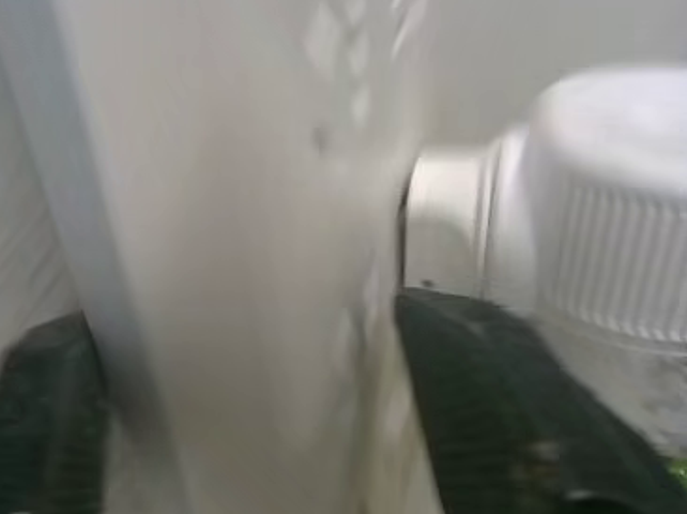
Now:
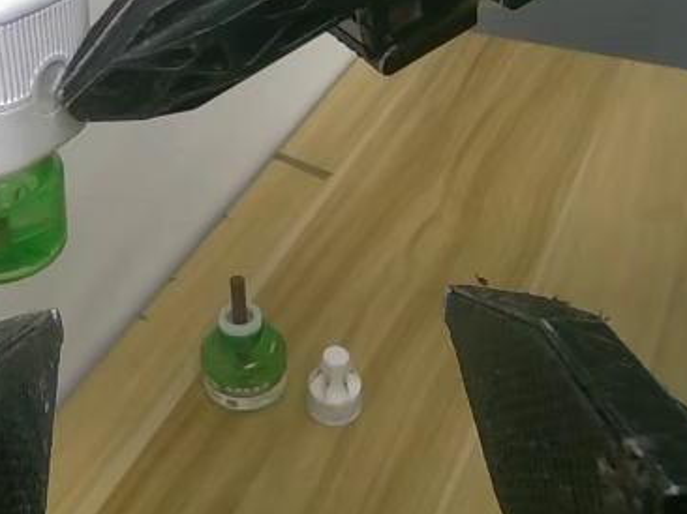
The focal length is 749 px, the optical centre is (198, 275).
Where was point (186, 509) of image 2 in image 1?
out of view
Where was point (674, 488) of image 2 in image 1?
on the gripper
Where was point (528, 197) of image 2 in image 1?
out of view
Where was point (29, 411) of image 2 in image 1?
on the gripper
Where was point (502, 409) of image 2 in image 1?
on the gripper
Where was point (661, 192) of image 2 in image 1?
out of view
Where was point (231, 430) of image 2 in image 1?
out of view
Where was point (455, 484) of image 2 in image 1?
out of view
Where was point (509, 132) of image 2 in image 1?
out of view
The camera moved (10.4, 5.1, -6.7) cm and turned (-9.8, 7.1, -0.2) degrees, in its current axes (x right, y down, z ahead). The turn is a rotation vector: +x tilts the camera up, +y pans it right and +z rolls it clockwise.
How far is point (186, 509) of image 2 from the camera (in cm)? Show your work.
Same point in image 1: out of view, so can't triangulate
Estimated depth ~ 35.7 cm
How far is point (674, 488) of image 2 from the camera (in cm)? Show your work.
Same point in image 1: it moves with the camera, so can't triangulate
Estimated depth ~ 6.0 cm
